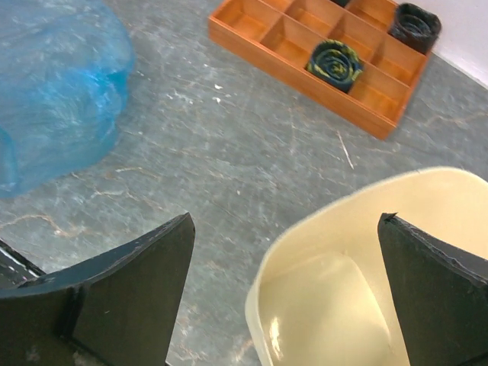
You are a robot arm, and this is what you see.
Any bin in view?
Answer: yes
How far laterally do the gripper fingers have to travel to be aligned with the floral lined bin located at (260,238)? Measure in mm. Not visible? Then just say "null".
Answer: null
